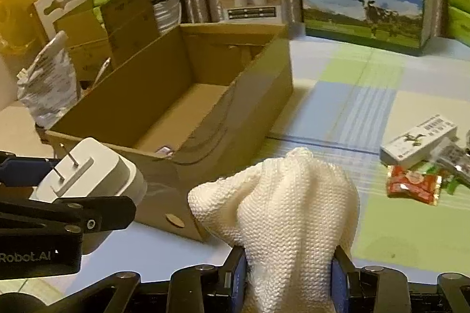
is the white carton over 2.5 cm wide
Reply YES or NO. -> YES
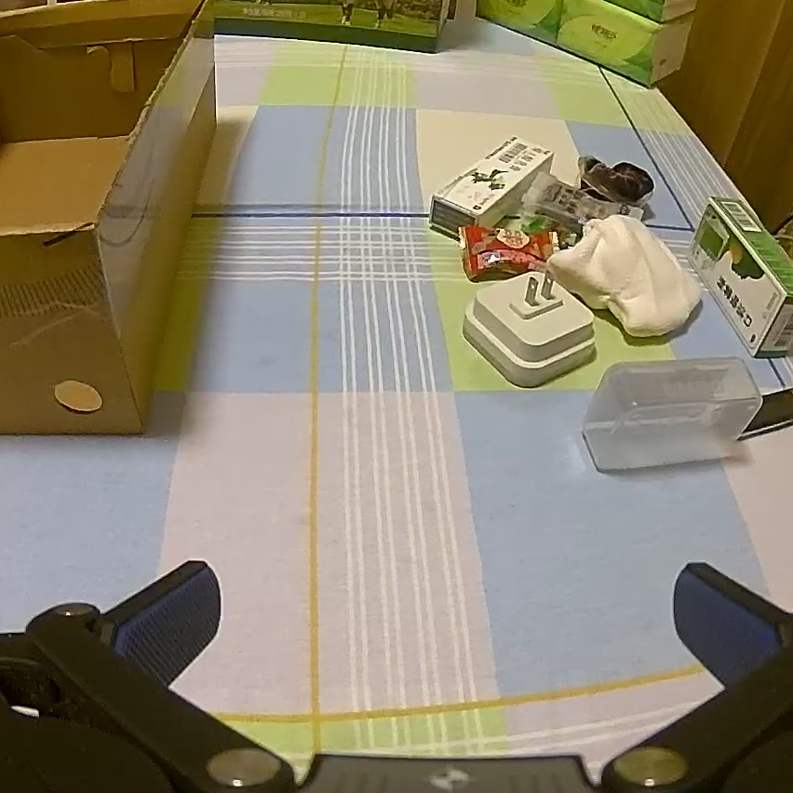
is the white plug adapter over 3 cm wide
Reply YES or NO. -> YES
